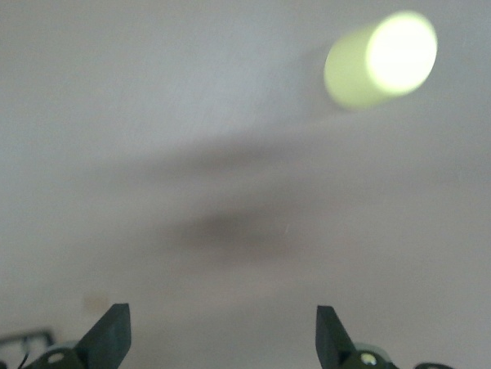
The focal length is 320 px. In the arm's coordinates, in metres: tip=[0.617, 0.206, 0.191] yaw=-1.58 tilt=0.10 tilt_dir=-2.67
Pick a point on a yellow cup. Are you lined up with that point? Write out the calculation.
Yellow cup: at (382, 59)
Where the gripper would land: (228, 216)
Error right in the image ≈ 0.125 m
Error up in the image ≈ 0.146 m
Image right, in the arm's axes = (cos(yaw), sin(yaw)) = (cos(-1.58), sin(-1.58)) = (-0.009, -1.000)
Image up, in the arm's axes = (-sin(yaw), cos(yaw)) = (1.000, -0.009)
Move = error right · image right + error up · image up = 0.125 · (-0.009, -1.000) + 0.146 · (1.000, -0.009) = (0.145, -0.126) m
New position = tip + move = (0.617, 0.206) + (0.145, -0.126) = (0.762, 0.080) m
Distance to move = √(0.145² + (-0.126)²) = 0.192 m
Lined up (within 0.02 m)? 0.192 ≥ 0.02, so no
